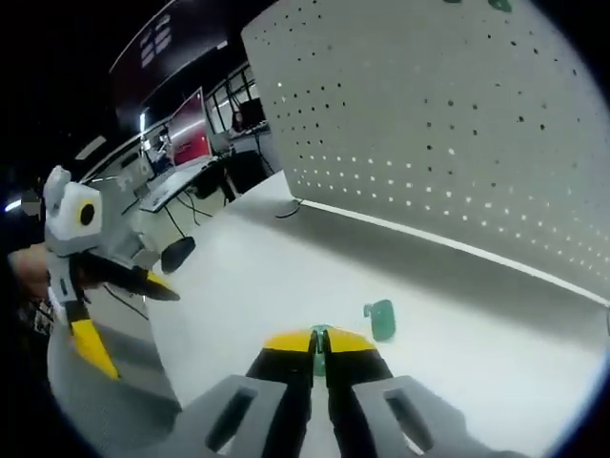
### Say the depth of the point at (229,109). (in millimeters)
Maybe 4472 millimeters.

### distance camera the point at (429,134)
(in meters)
About 0.169 meters.

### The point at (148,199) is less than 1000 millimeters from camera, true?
Yes

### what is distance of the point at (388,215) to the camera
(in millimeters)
About 278 millimeters.

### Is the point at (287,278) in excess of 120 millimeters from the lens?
Yes

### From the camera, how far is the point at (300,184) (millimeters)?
Maybe 371 millimeters.

